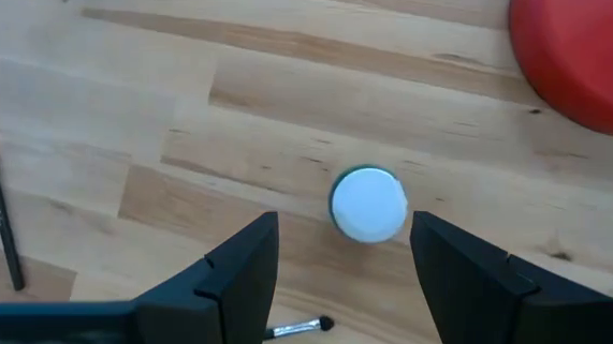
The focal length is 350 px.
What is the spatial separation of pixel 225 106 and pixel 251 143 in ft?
0.105

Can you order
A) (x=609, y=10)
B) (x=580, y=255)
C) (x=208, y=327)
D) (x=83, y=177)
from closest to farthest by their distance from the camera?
(x=208, y=327) < (x=609, y=10) < (x=580, y=255) < (x=83, y=177)

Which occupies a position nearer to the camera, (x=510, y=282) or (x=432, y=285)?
(x=510, y=282)

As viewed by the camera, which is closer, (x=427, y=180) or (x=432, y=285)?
(x=432, y=285)

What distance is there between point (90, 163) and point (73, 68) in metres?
0.074

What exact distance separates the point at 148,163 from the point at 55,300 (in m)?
0.119

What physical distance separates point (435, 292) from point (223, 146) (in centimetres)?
18.5

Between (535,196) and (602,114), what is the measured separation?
0.061 meters

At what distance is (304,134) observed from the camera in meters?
0.235

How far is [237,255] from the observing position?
0.243 ft

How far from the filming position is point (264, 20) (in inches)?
9.54

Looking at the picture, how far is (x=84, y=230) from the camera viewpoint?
0.252 meters

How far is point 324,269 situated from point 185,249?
97mm

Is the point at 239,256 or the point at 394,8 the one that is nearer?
the point at 239,256

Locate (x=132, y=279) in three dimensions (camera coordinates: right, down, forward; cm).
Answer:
(-12.1, 7.5, 24.6)

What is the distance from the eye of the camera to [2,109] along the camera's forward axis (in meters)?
0.266

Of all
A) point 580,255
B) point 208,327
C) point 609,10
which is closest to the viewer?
point 208,327

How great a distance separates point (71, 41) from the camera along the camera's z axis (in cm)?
26.1

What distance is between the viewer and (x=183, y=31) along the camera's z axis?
0.250 m

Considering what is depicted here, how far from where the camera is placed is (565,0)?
19.2 centimetres

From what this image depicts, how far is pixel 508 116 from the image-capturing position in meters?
0.218

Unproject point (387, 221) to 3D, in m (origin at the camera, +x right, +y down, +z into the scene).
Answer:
(0.029, 0.018, 0.125)

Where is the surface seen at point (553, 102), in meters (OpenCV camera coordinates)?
(0.156, -0.044, 0.212)
